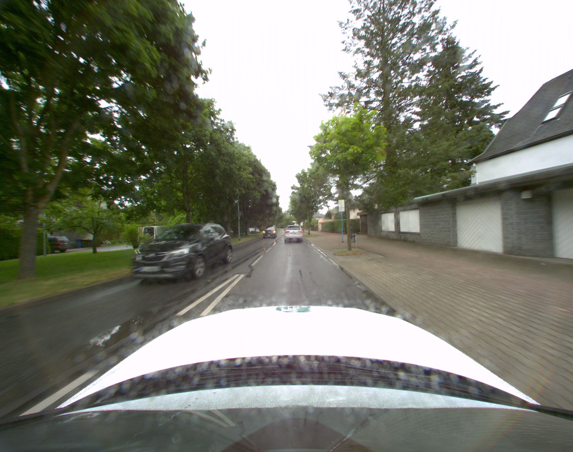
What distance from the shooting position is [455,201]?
32.5 feet

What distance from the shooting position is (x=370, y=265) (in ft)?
24.4

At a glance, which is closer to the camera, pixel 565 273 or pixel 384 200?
pixel 565 273

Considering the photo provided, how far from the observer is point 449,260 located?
7.08 meters

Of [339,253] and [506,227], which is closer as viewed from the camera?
[506,227]

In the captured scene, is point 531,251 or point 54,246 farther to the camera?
point 54,246

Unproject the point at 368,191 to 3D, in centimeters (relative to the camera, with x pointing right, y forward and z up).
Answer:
(618, 1702, 263)

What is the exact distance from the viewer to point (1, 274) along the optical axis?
8755 mm

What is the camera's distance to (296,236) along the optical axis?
64.4 ft

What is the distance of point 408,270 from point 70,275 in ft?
34.8

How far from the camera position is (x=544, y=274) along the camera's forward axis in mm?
4865

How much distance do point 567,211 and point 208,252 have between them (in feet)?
36.1

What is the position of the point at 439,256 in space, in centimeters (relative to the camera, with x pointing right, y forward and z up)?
(553, 797, -115)

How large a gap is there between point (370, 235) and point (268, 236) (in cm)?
1417

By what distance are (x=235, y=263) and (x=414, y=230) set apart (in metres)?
10.8

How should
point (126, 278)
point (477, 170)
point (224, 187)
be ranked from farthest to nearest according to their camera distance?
point (224, 187)
point (477, 170)
point (126, 278)

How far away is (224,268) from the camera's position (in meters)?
7.65

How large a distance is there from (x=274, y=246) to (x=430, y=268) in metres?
10.7

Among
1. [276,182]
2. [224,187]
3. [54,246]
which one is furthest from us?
[276,182]

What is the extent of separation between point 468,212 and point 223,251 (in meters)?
10.4

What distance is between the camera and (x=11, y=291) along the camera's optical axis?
17.3ft

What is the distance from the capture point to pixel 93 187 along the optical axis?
340 inches

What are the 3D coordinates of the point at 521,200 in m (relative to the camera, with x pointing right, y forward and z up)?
(7.54, 7.01, 0.77)
